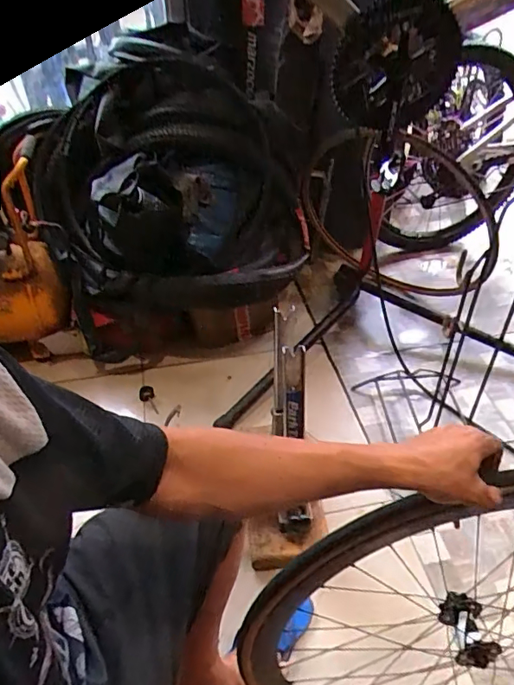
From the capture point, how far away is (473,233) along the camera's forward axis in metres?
1.90

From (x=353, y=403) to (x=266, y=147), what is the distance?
0.79m

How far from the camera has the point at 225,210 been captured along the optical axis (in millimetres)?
1464

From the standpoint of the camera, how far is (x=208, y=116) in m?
1.38

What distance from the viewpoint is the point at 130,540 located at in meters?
0.62

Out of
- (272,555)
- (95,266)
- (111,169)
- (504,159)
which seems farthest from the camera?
(504,159)

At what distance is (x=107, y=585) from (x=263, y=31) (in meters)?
1.46

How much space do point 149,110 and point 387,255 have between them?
1.02m

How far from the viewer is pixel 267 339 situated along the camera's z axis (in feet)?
5.32

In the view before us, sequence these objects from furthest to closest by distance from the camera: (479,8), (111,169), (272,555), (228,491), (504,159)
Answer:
(504,159), (111,169), (272,555), (479,8), (228,491)

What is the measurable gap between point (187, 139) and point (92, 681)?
48.76 inches

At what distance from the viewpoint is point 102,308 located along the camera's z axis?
1.46m

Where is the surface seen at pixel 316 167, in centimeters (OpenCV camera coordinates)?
(19.4, -57.3, 165.8)

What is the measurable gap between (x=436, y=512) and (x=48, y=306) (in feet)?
4.17

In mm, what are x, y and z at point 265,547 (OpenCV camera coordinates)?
(18, 447, 1101)

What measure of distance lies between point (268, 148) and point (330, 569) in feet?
4.02

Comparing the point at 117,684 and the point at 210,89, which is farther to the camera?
the point at 210,89

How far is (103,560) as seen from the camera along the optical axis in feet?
1.97

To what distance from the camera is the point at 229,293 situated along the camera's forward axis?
1435 mm

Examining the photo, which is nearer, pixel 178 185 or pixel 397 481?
pixel 397 481

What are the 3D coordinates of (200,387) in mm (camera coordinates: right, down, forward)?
(-173, 136, 1545)

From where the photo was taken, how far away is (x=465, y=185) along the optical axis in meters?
1.87

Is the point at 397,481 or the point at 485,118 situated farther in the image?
the point at 485,118
